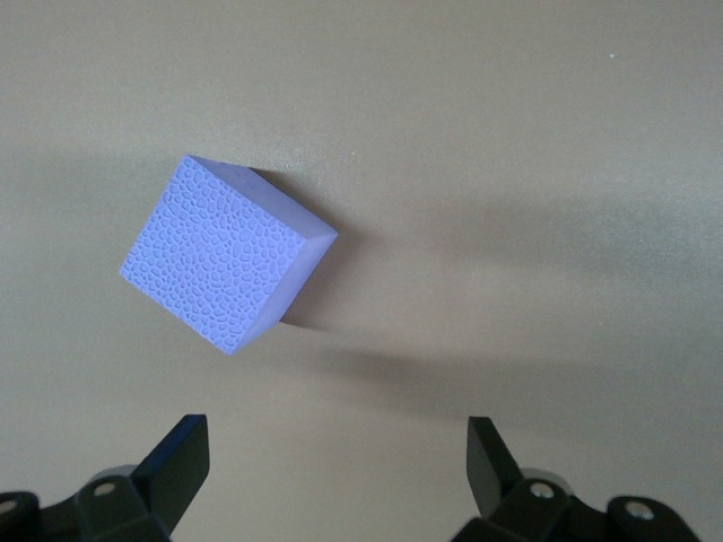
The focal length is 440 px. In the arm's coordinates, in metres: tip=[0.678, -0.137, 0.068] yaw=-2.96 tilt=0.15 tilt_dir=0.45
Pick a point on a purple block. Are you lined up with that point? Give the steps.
Purple block: at (227, 248)
Where the gripper would land: (364, 374)
Error right in the picture ≈ -0.044 m
Error up in the picture ≈ 0.073 m
Picture right, in the arm's axes = (cos(yaw), sin(yaw)) = (cos(-2.96), sin(-2.96)) = (-0.984, -0.181)
Picture up, in the arm's axes = (-sin(yaw), cos(yaw)) = (0.181, -0.984)
Move = error right * picture right + error up * picture up = -0.044 * (-0.984, -0.181) + 0.073 * (0.181, -0.984) = (0.057, -0.064) m
New position = tip + move = (0.678, -0.137) + (0.057, -0.064) = (0.735, -0.201) m
Length of the move = sqrt(0.057^2 + (-0.064)^2) = 0.086 m
Lined up (within 0.02 m)? 0.086 >= 0.02, so no
